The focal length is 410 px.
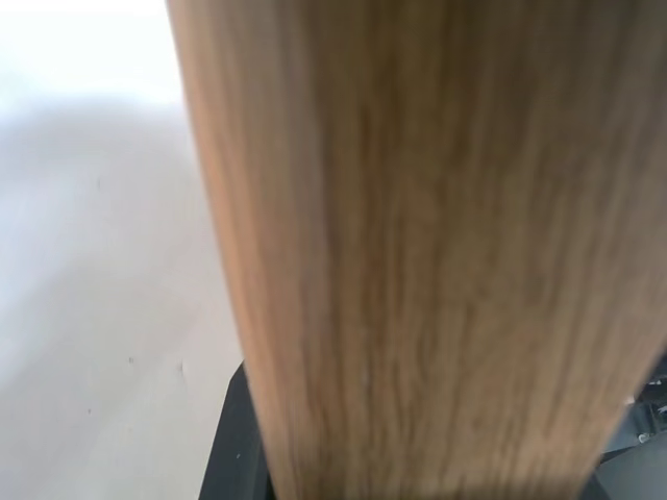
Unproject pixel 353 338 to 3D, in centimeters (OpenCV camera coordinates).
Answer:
(0.3, 1.2, 5.6)

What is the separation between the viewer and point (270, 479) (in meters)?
0.065

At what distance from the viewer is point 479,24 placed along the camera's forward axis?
41 mm

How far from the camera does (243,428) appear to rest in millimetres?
68

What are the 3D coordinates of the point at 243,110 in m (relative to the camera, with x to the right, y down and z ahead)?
(-0.010, -0.016, 0.047)

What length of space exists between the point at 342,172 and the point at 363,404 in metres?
0.034

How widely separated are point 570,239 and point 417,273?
1.9cm

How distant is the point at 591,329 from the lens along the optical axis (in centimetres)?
5.1

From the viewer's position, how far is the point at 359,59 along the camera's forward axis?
0.142 ft

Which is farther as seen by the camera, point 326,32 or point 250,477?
point 250,477

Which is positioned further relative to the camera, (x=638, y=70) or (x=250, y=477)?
(x=250, y=477)

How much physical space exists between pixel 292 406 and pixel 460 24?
0.053 m

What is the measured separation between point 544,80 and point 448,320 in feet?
0.099

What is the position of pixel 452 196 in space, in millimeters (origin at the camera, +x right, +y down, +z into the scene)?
(14, -6, 48)

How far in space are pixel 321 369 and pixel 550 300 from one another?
31 millimetres

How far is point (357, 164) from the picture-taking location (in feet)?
0.154

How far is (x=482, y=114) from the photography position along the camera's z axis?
4.4 cm

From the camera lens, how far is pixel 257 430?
0.221 ft

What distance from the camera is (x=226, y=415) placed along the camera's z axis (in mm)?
70

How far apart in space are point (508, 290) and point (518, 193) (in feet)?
0.041
